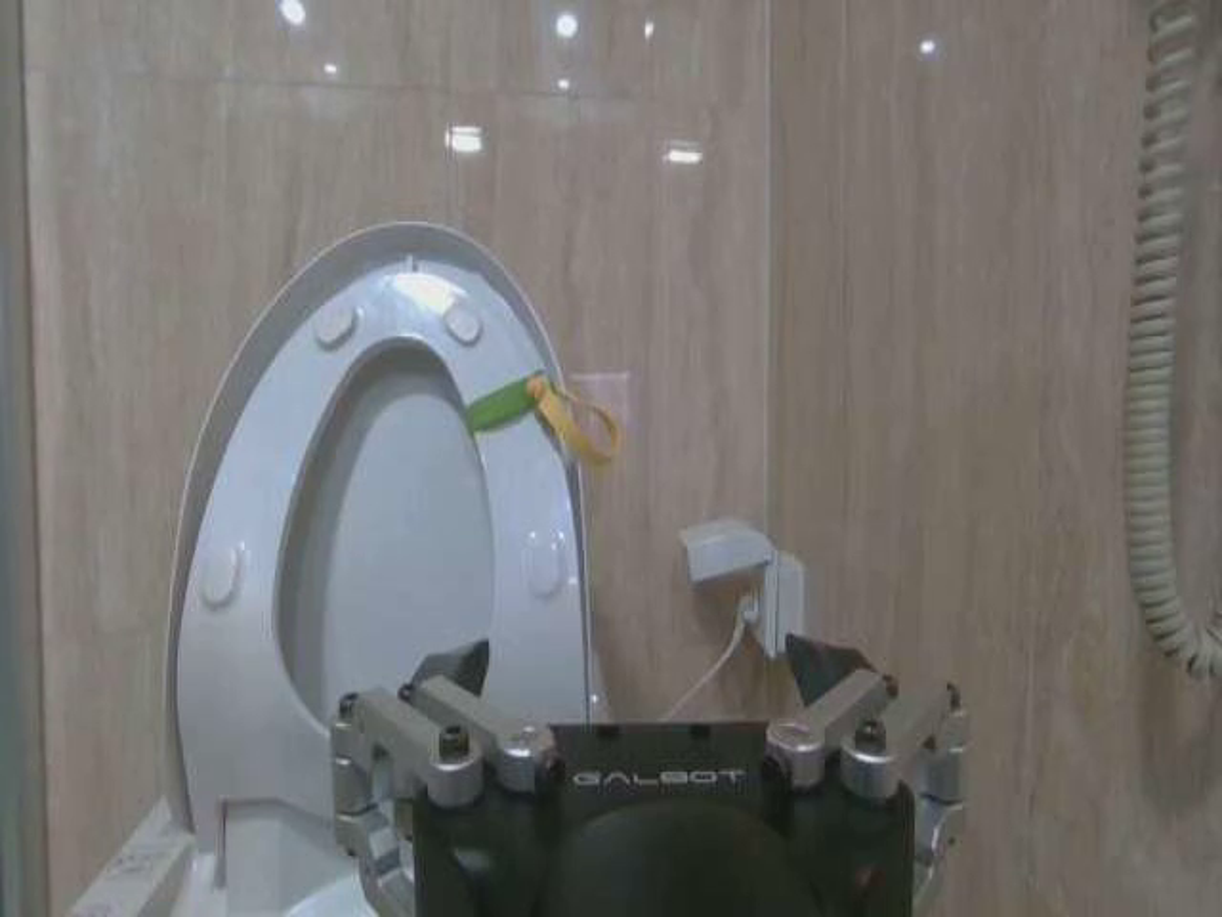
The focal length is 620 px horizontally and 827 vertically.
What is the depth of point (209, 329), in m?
0.889
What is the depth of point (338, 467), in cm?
62.4
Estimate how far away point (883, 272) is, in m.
0.622
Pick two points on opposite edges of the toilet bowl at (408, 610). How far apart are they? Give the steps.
True span ~ 38.4 cm
Edges: (176, 549), (592, 659)
Span in pixels = sqrt((592 - 176)**2 + (659 - 549)**2) = 430 px
